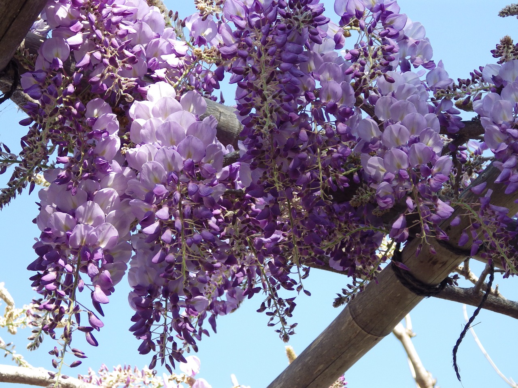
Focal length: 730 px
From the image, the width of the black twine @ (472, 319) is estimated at 5 millimeters.
